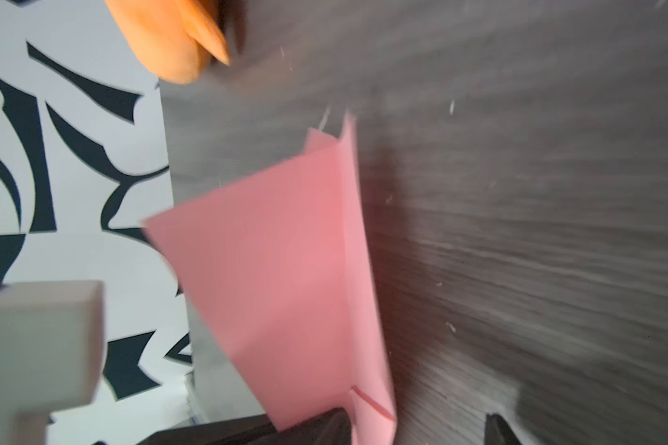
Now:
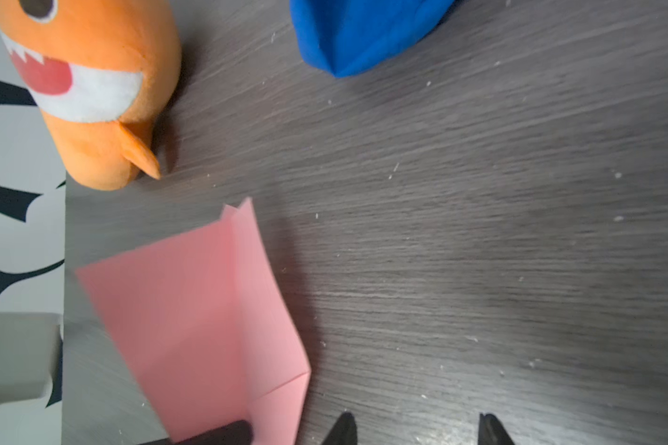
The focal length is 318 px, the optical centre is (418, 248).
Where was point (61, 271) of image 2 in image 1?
[168, 178]
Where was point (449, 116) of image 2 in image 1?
out of view
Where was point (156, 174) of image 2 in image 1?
[224, 57]
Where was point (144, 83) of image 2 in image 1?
out of view
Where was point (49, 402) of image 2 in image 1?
[177, 293]
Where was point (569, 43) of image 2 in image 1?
out of view
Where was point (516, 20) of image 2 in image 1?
out of view
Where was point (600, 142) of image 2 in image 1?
out of view
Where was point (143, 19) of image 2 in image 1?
out of view
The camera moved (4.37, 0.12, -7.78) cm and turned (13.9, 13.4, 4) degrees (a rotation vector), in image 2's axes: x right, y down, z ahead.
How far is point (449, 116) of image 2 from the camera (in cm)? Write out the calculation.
In image 1: out of view, so can't triangulate
Depth ≈ 14.5 cm
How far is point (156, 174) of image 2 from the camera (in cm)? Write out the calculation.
In image 1: (224, 57)
Lens distortion: small, but non-square pixels can throw off triangulation
Depth ≈ 27.3 cm
